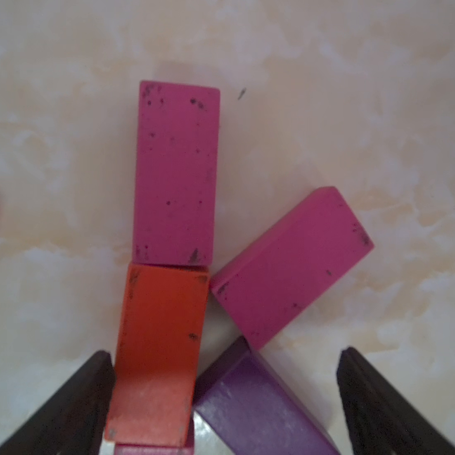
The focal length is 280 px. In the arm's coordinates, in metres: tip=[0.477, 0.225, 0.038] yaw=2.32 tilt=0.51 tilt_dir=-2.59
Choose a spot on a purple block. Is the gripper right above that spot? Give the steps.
Purple block: pixel (257, 410)
Spot straight below the gripper: (217, 337)
Gap right in the image: about 0.014 m
Gap up in the image: about -0.021 m
Image right, in the arm's axes = (cos(yaw), sin(yaw)) = (cos(2.32), sin(2.32)) = (-0.681, 0.732)
Image up, in the arm's axes = (-sin(yaw), cos(yaw)) = (-0.732, -0.681)
Move = gap right * image right + gap up * image up = 0.014 * (-0.681, 0.732) + (-0.021) * (-0.732, -0.681) = (0.006, 0.025) m
New position = tip + move = (0.477, 0.225) + (0.006, 0.025) = (0.483, 0.250) m
Distance to move = sqrt(0.006^2 + 0.025^2) = 0.026 m
Lined up (within 0.02 m)? 0.026 >= 0.02, so no
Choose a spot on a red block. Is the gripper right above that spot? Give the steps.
Red block: pixel (158, 345)
Spot straight below the gripper: (217, 337)
Gap right in the image: about -0.023 m
Gap up in the image: about 0.003 m
Image right, in the arm's axes = (cos(yaw), sin(yaw)) = (cos(2.32), sin(2.32)) = (-0.681, 0.732)
Image up, in the arm's axes = (-sin(yaw), cos(yaw)) = (-0.732, -0.681)
Move = gap right * image right + gap up * image up = -0.023 * (-0.681, 0.732) + 0.003 * (-0.732, -0.681) = (0.013, -0.019) m
New position = tip + move = (0.477, 0.225) + (0.013, -0.019) = (0.490, 0.206) m
Distance to move = sqrt(0.013^2 + (-0.019)^2) = 0.023 m
Lined up (within 0.02 m)? 0.023 >= 0.02, so no
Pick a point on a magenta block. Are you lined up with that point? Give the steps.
Magenta block: pixel (176, 173)
Spot straight below the gripper: (217, 337)
Gap right in the image: about -0.016 m
Gap up in the image: about 0.062 m
Image right, in the arm's axes = (cos(yaw), sin(yaw)) = (cos(2.32), sin(2.32)) = (-0.681, 0.732)
Image up, in the arm's axes = (-sin(yaw), cos(yaw)) = (-0.732, -0.681)
Move = gap right * image right + gap up * image up = -0.016 * (-0.681, 0.732) + 0.062 * (-0.732, -0.681) = (-0.034, -0.054) m
New position = tip + move = (0.477, 0.225) + (-0.034, -0.054) = (0.443, 0.171) m
Distance to move = sqrt((-0.034)^2 + (-0.054)^2) = 0.064 m
Lined up (within 0.02 m)? 0.064 >= 0.02, so no
